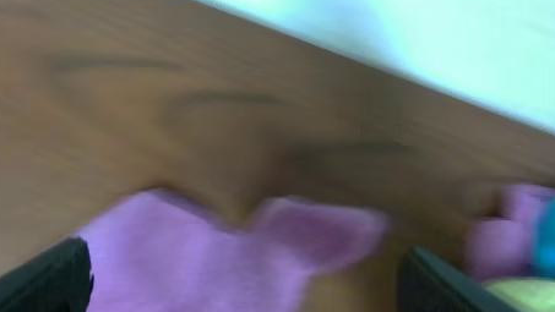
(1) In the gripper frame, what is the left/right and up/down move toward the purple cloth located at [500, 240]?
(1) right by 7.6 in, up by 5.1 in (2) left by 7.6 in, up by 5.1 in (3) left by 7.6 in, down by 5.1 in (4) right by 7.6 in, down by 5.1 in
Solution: 4
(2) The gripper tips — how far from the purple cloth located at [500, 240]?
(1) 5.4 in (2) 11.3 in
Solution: 2
